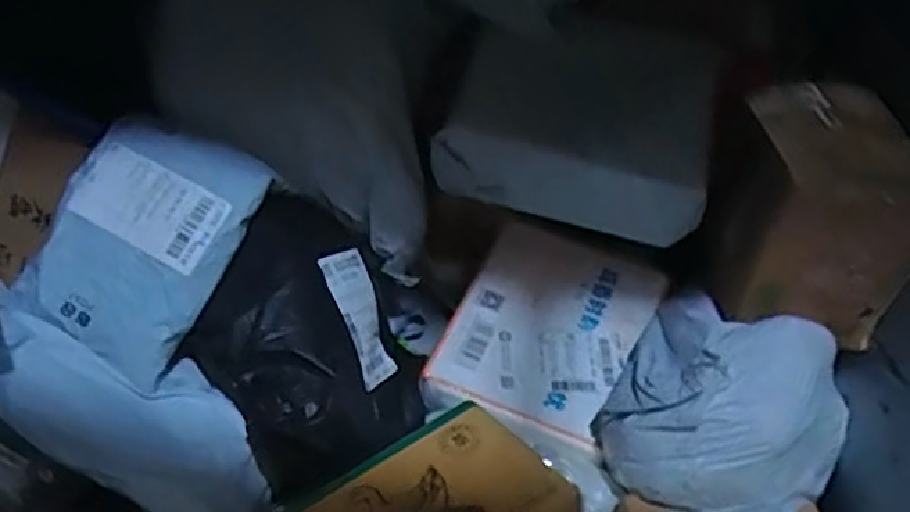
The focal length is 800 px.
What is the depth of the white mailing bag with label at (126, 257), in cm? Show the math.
Opposite edges: (211, 142), (95, 353)
Physical span ≈ 21.3 cm
Apparent span = √((211 - 95)² + (353 - 142)²) = 241 px
Distance = focal length · physical span / apparent span = 800 · 21.3 / 241 = 70.7 cm
